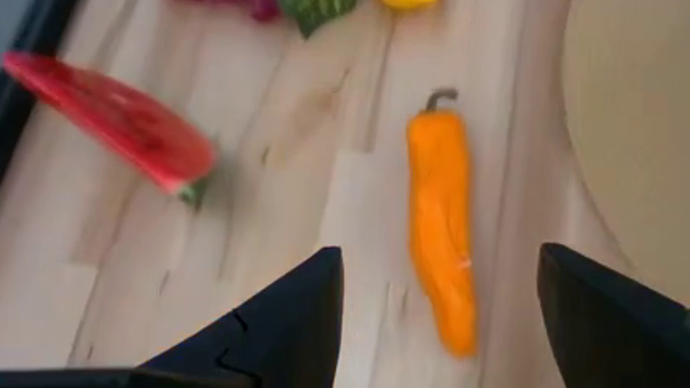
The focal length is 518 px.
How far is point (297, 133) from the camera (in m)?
0.316
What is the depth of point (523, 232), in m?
0.272
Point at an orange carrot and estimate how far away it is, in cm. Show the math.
Pixel: (443, 224)
Edges: (436, 111), (446, 350)
Size in the image = √((446 − 436)² + (350 − 111)²) = 239 px
Actual size ≈ 12.1 cm
Depth = focal length × actual size / size in the image = 518 × 12.1 / 239 = 26.2 cm
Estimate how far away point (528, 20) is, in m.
0.314
